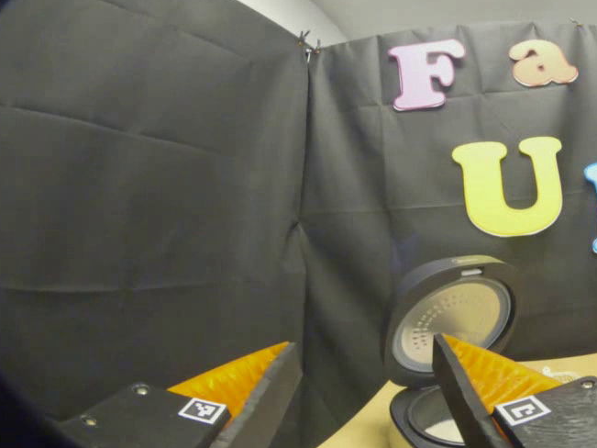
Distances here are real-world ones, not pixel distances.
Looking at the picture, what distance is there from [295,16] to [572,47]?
2.42 metres

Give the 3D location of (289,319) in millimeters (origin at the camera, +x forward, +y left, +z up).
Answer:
(971, 45, -375)

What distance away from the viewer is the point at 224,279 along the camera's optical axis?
82.8 cm

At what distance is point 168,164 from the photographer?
0.73 meters

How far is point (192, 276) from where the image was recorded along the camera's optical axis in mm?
754

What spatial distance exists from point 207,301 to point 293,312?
335mm

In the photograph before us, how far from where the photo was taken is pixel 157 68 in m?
0.68

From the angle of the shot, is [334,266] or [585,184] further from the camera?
[334,266]

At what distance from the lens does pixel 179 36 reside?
0.72 metres

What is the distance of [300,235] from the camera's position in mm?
1081

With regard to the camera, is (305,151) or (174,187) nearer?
(174,187)

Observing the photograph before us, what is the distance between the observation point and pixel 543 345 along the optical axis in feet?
1.95

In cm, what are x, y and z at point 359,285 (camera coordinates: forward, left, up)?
(95.3, -19.9, -23.6)

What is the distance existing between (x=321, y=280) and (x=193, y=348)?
0.52 meters

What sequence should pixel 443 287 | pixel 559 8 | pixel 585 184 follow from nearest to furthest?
pixel 443 287
pixel 585 184
pixel 559 8

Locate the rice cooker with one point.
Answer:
[427,441]

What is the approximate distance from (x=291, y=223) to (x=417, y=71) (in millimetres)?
824

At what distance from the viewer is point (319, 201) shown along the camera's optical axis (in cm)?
105.5
